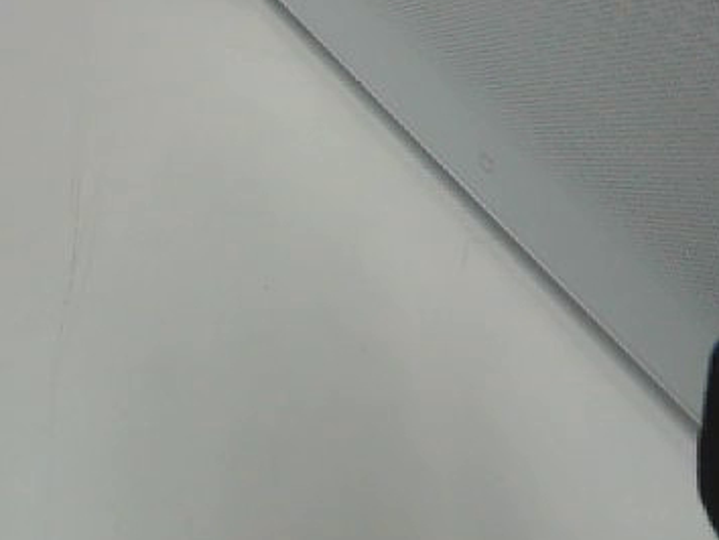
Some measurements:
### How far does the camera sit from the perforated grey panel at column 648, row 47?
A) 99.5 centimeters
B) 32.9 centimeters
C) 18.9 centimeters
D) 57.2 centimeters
B

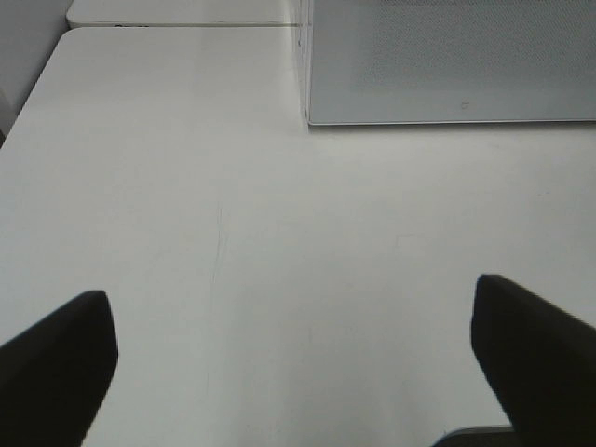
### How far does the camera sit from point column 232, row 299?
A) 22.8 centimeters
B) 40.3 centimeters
B

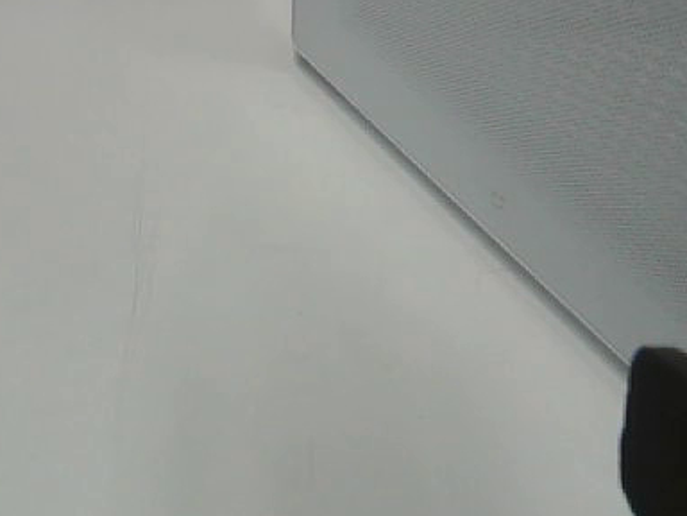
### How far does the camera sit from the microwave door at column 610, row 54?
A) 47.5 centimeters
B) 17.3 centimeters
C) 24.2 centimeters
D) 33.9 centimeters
D

